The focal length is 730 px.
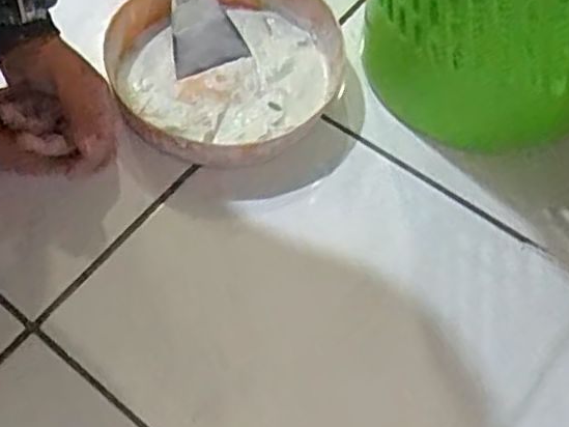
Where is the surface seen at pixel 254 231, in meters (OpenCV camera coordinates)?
(-0.025, 0.014, 0.578)

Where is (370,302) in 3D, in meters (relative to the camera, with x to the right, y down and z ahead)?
(0.060, 0.065, 0.558)

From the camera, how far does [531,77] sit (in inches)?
21.35

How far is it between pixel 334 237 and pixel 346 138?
0.093 metres

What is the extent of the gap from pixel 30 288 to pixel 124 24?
0.252 metres

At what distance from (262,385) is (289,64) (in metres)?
0.291

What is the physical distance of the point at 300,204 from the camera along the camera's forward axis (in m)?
0.595

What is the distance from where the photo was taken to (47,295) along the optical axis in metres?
0.534

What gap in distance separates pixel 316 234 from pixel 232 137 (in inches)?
4.29

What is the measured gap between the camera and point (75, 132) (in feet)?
1.794

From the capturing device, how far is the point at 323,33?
64.3 cm

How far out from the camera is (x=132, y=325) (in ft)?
1.741

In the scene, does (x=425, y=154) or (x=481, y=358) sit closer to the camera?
(x=481, y=358)

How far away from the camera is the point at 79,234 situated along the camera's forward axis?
55.8 centimetres

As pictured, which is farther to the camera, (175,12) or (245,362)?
(175,12)

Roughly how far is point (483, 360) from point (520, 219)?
0.394 feet

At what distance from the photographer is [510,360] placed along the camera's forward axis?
55.0 centimetres

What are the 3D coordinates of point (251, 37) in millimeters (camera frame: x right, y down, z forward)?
(-31, -159, 670)

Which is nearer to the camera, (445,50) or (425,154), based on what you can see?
(445,50)

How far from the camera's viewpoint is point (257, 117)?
0.622 meters

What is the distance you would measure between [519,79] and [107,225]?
0.314 metres
